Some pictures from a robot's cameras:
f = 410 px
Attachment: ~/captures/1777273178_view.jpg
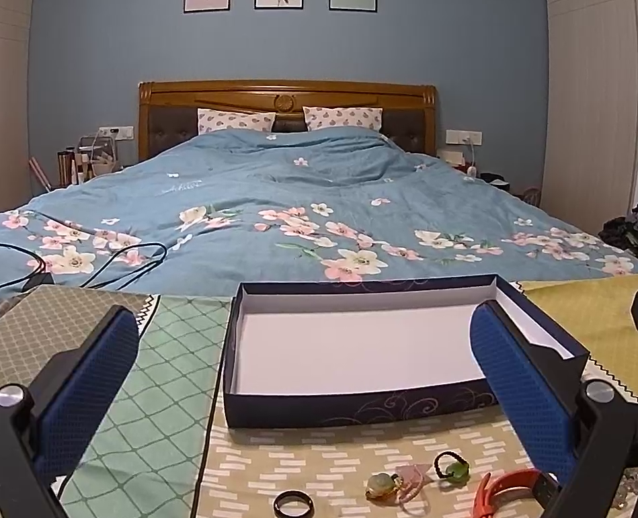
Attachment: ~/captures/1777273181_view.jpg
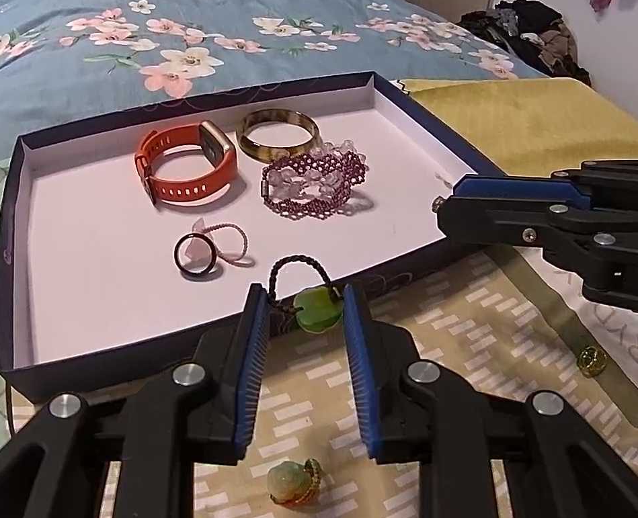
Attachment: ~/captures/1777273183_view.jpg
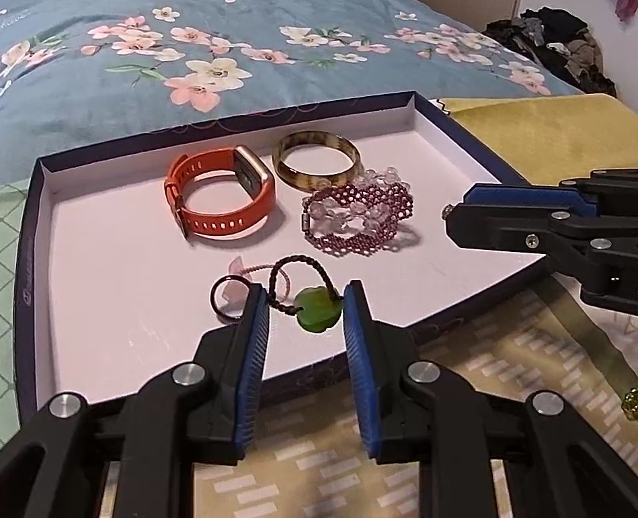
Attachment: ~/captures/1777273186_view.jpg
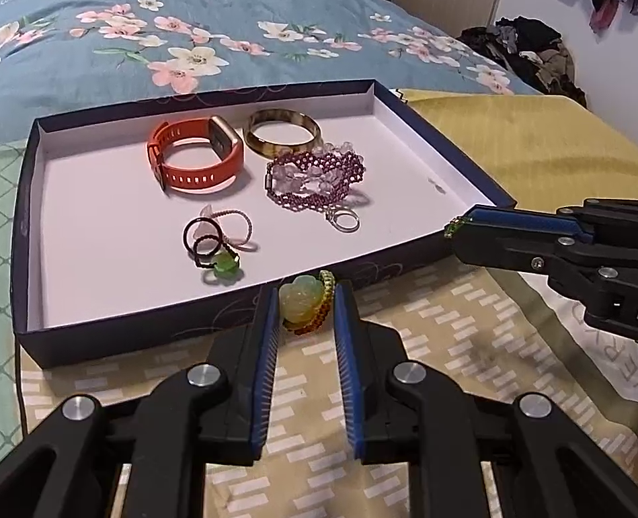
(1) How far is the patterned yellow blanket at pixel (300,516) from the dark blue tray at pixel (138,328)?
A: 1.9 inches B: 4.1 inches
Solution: B: 4.1 inches
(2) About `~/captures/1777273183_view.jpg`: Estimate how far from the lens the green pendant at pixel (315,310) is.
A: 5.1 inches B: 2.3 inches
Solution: A: 5.1 inches
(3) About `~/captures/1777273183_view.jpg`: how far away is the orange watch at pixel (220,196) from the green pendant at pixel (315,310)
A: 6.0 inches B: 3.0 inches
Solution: A: 6.0 inches
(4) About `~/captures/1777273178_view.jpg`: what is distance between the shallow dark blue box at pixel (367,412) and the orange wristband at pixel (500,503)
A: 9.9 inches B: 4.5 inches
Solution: B: 4.5 inches
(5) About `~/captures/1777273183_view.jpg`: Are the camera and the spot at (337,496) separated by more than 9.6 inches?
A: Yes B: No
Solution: B: No
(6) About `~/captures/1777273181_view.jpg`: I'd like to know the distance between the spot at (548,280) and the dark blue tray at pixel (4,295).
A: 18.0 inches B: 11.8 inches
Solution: B: 11.8 inches
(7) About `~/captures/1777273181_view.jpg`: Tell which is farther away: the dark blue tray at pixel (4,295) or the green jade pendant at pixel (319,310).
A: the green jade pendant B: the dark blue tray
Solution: B: the dark blue tray
